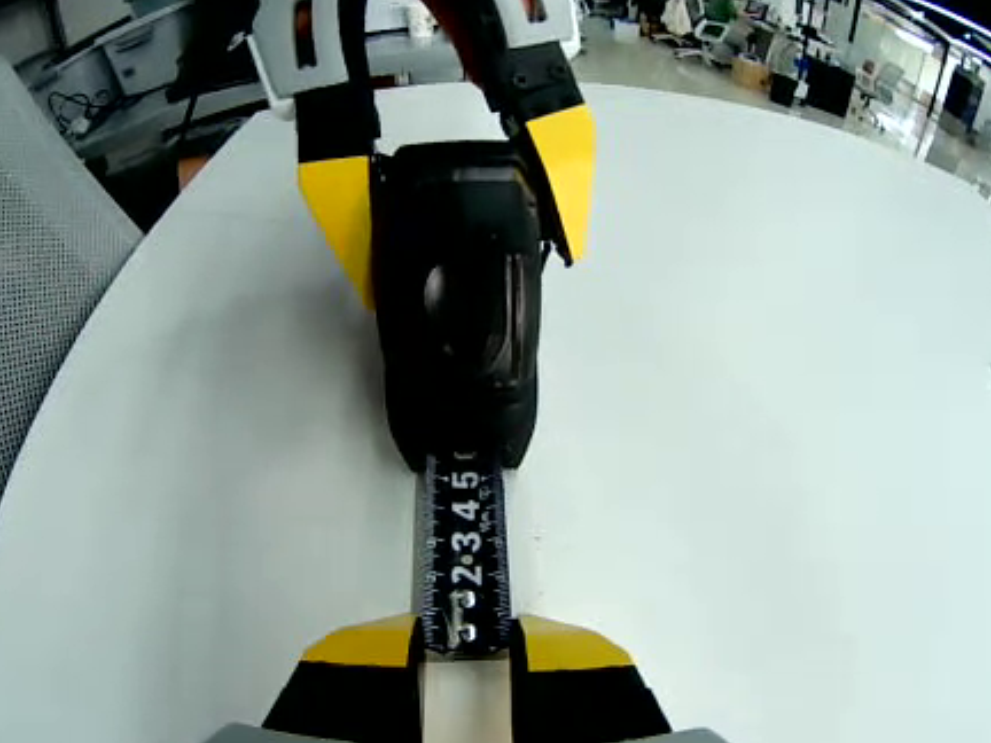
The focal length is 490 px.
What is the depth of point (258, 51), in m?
0.108
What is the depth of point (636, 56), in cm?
365.8
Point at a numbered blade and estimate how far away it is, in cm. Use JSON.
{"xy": [464, 517], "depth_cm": 12.8}
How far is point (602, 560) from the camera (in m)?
0.136
